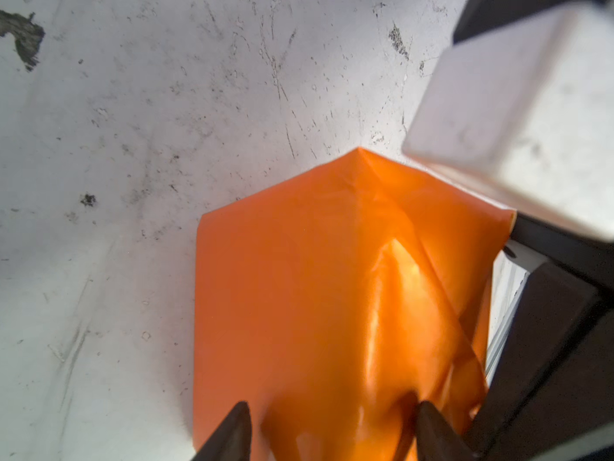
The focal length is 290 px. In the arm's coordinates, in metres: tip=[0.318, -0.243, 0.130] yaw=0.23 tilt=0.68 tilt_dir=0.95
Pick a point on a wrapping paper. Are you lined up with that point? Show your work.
Wrapping paper: at (346, 263)
Where the gripper would land, going straight down: (334, 420)
Error right in the image ≈ -0.005 m, after correcting for the viewing angle (in raw pixels, the point is right of the landing spot)
Error up in the image ≈ 0.048 m
Image right, in the arm's axes = (cos(yaw), sin(yaw)) = (cos(0.23), sin(0.23)) = (0.974, 0.228)
Image up, in the arm's axes = (-sin(yaw), cos(yaw)) = (-0.228, 0.974)
Move = error right × image right + error up × image up = -0.005 × (0.974, 0.228) + 0.048 × (-0.228, 0.974) = (-0.016, 0.046) m
New position = tip + move = (0.318, -0.243) + (-0.016, 0.046) = (0.302, -0.197) m
Length of the move = √((-0.016)² + 0.046²) = 0.049 m
Lined up (within 0.02 m)? 0.049 ≥ 0.02, so no
